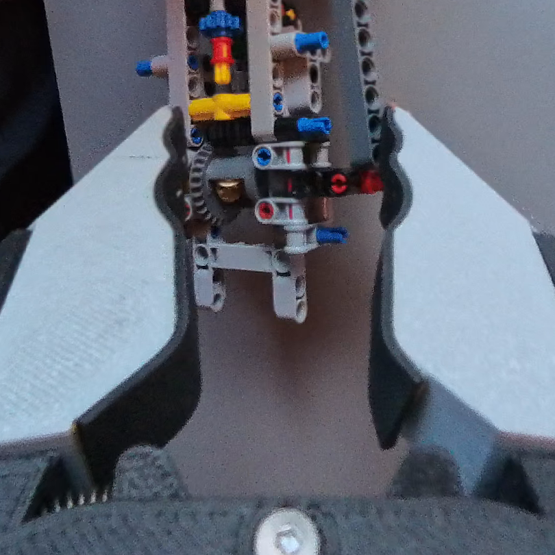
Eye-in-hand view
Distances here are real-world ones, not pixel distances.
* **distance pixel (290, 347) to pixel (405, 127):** 12.7 centimeters.
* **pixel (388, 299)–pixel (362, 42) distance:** 9.5 centimeters.
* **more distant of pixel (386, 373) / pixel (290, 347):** Pixel (290, 347).
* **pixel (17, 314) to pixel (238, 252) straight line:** 10.5 centimeters.
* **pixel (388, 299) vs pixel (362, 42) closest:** Pixel (388, 299).
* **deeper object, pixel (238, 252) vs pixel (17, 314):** Pixel (238, 252).
